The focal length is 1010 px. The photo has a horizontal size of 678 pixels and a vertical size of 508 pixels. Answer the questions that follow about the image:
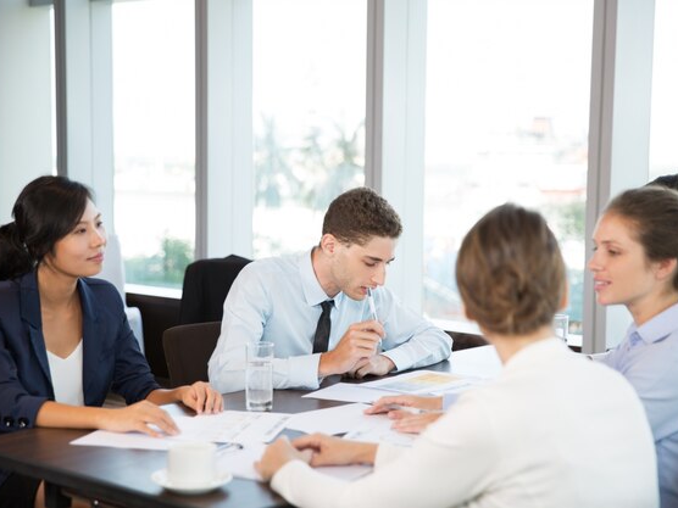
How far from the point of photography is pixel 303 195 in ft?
16.8

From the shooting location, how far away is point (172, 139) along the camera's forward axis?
5640mm

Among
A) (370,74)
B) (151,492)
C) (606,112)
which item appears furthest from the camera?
(370,74)

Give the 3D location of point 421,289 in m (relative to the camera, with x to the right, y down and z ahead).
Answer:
(0.39, 0.17, 4.73)

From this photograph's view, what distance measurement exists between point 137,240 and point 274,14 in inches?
62.9

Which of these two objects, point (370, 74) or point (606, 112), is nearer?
point (606, 112)

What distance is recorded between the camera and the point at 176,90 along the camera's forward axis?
561 centimetres

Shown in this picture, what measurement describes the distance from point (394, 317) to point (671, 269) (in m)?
1.21

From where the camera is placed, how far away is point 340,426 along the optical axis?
87.3 inches

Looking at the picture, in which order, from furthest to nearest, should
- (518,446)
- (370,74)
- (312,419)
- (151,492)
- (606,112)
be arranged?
(370,74)
(606,112)
(312,419)
(151,492)
(518,446)

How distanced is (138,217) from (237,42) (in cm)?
125

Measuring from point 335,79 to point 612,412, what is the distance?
3.59 meters

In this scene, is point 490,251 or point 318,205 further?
point 318,205

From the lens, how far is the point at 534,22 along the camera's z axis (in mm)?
4174

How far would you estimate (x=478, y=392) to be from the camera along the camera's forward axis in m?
1.52

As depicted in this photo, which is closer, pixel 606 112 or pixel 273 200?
pixel 606 112

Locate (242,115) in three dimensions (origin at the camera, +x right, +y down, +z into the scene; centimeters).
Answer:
(-51, -73, 533)

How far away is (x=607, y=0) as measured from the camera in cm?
375

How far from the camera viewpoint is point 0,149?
19.9 feet

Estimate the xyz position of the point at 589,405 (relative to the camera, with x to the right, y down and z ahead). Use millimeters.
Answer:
(382, 231, 1537)

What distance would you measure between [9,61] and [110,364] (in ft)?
12.5

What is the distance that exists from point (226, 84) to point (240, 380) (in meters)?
2.87

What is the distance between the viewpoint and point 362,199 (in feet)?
9.53
